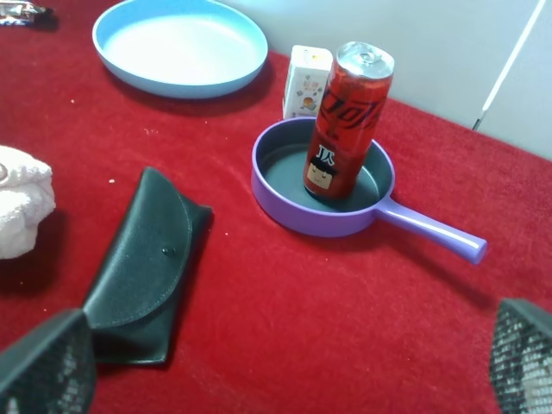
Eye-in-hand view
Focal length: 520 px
For someone behind the camera facing the same way, is the blue plate near <178, 48> on their left-hand side?
A) no
B) yes
Answer:
B) yes
Would cropping away the left half of this picture keep the part of the blue plate near <178, 48> in view?
A) yes
B) no
Answer:
B) no
